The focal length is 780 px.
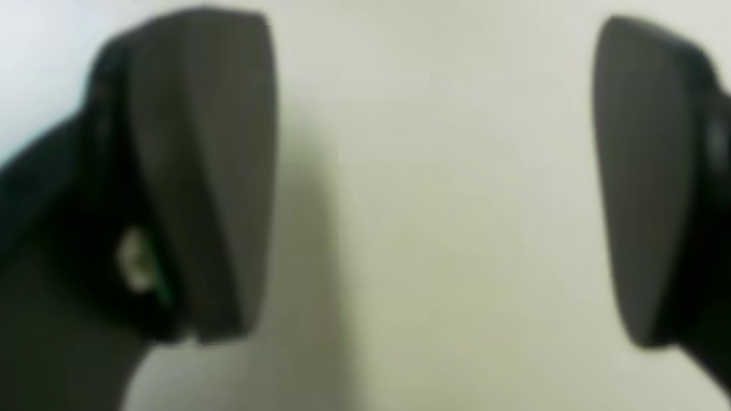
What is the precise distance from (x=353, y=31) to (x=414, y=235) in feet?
0.22

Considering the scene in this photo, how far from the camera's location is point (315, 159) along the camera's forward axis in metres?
0.23

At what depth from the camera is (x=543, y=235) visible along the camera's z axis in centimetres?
22.1

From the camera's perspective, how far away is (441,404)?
0.716 feet

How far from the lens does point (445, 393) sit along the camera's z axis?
21.8cm

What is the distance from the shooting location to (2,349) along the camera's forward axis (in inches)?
2.90

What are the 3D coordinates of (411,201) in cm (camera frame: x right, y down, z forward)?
(1.4, -0.2, 22.9)

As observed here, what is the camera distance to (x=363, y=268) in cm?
22.8

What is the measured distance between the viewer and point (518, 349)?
8.54 inches

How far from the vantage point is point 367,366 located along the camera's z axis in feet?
0.73

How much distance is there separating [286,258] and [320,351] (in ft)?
0.09

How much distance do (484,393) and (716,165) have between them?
149 millimetres

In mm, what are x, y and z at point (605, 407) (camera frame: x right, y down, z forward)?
(65, 54, 211)

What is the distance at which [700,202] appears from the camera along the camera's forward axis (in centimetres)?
8.0

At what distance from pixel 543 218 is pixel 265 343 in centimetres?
8.7

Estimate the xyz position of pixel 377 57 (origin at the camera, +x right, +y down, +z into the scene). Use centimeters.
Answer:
(0.4, -4.6, 23.8)
